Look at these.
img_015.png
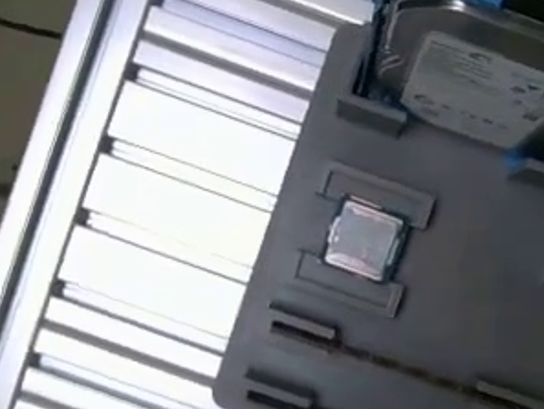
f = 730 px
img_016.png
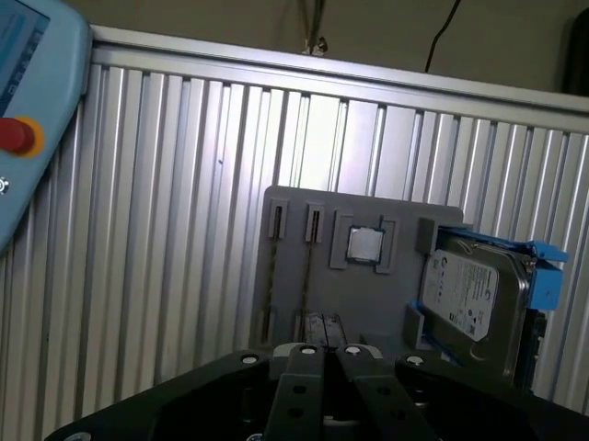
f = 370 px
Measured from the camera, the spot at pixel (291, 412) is 3 inches away.
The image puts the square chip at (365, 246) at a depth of 14 inches.
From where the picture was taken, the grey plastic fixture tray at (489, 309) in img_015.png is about 14 inches away.
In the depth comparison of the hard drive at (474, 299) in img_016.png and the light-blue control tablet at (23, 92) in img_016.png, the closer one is the hard drive.
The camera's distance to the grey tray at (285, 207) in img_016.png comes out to 14 inches.
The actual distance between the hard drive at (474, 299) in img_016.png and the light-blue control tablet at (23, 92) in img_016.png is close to 17 inches.
